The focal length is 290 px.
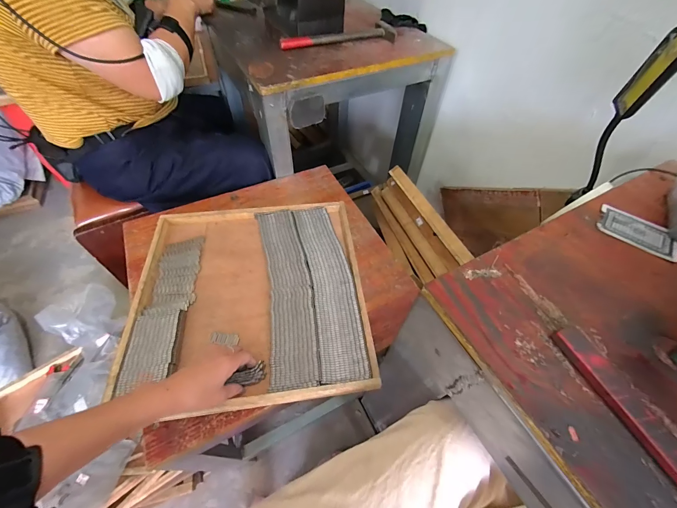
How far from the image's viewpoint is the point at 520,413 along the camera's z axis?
0.248m

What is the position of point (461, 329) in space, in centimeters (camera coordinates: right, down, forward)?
(11.9, 7.4, 28.3)

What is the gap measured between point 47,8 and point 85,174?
40.4 centimetres

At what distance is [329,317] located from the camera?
50.1 cm

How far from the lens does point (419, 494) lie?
1.054 ft

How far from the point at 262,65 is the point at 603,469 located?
31.03 inches

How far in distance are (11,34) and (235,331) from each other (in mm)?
626

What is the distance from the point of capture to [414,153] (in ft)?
3.151

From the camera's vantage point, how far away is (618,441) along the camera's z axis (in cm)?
22.9

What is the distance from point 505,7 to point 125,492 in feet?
4.261

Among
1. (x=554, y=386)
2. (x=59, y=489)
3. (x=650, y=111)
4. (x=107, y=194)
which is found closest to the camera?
(x=554, y=386)

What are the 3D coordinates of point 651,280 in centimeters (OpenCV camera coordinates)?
(35.2, 3.0, 32.8)

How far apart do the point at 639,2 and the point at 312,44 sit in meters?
0.590

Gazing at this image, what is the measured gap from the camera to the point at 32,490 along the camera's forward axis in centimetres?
24.3

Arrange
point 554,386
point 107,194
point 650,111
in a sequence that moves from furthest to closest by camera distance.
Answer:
point 107,194 → point 650,111 → point 554,386

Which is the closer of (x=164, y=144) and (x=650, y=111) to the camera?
(x=650, y=111)

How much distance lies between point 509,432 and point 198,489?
2.831ft

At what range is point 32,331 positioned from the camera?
987 mm

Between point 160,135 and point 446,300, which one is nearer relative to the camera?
point 446,300

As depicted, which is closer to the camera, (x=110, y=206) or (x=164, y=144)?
(x=164, y=144)

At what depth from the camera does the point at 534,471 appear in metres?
0.261

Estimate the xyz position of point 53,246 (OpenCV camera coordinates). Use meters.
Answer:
(-1.206, -0.032, 1.234)

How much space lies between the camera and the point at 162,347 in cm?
46.6
